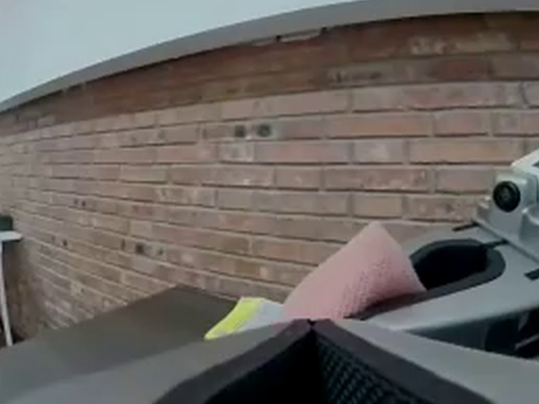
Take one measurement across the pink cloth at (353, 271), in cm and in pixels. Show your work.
Physical size ~ 5.6 cm
Opposite edges: (292, 292), (405, 255)
Size in pixels = sqrt((405 - 292)**2 + (292 - 255)**2) = 119 px
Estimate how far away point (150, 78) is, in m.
0.969
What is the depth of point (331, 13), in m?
0.633
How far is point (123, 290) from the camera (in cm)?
100.2
